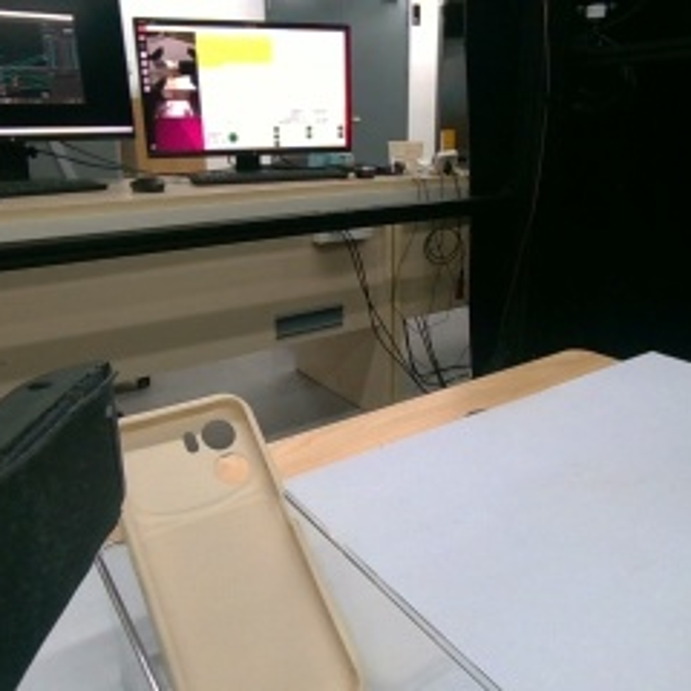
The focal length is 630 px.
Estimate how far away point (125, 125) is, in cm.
167.4
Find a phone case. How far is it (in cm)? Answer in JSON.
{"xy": [249, 634], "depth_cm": 28.5}
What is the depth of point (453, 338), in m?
2.04
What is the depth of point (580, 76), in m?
1.46
